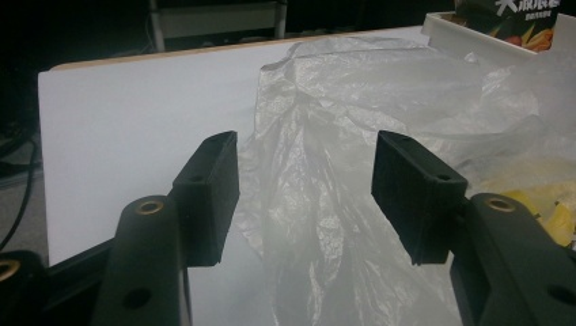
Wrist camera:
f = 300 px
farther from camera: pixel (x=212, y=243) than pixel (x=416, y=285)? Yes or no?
no

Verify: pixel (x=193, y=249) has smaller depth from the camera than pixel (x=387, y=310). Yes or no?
yes

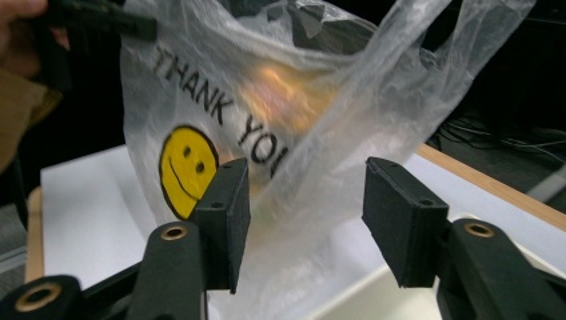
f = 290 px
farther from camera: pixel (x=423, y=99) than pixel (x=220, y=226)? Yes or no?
yes

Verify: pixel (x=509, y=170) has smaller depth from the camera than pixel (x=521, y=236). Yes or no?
no

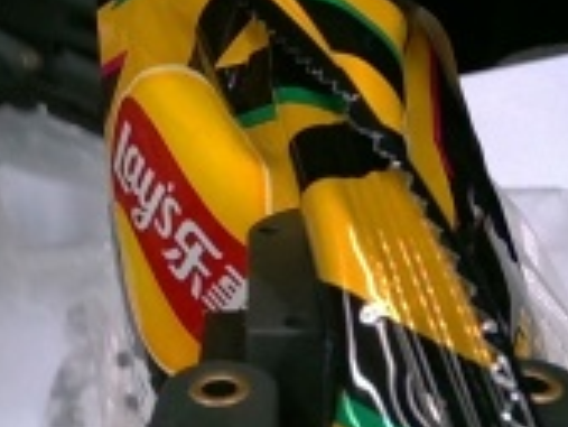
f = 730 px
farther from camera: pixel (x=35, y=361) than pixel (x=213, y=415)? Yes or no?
yes

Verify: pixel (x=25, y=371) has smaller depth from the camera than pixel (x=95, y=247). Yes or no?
yes

